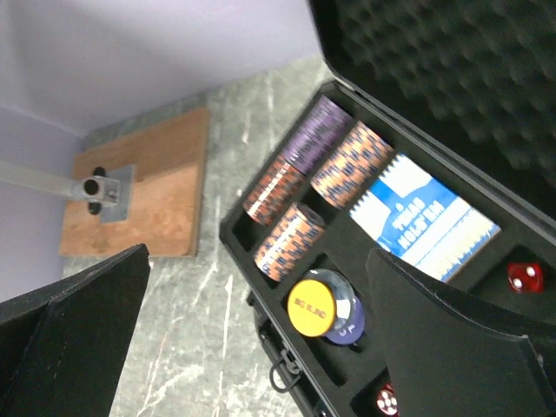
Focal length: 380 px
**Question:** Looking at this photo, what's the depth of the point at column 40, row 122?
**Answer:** roughly 80.8 cm

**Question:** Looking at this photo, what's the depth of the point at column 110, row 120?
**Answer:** roughly 74.4 cm

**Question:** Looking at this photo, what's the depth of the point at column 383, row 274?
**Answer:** roughly 12.7 cm

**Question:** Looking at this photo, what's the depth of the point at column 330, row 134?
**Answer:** roughly 34.5 cm

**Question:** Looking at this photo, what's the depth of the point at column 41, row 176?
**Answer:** roughly 58.7 cm

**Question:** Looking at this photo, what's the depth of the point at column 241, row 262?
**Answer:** roughly 39.6 cm

